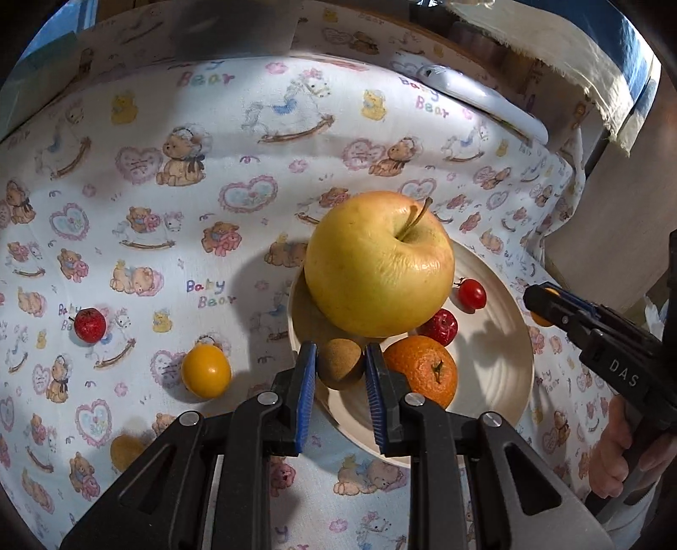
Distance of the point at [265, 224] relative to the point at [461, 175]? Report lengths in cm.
I get 16.7 centimeters.
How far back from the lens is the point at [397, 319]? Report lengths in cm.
The depth is 12.8 centimeters.
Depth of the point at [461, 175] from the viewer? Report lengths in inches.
7.6 inches, roughly.
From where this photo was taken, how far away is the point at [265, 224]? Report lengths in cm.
Estimated at 17.8 centimeters.
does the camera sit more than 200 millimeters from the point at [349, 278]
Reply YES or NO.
NO
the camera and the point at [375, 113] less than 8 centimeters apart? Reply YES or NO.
NO
